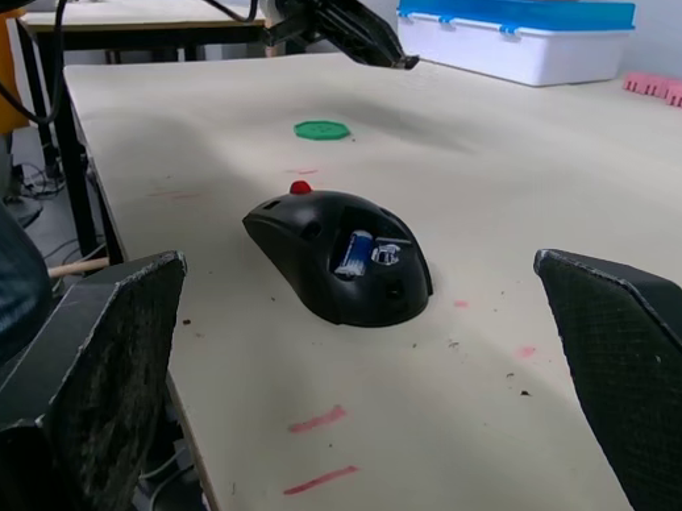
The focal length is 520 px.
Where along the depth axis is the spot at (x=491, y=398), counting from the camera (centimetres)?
17.2

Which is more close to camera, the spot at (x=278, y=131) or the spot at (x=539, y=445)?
spot at (x=539, y=445)

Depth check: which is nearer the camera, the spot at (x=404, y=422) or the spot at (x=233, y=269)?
spot at (x=404, y=422)

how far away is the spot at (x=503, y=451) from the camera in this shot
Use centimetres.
15.2

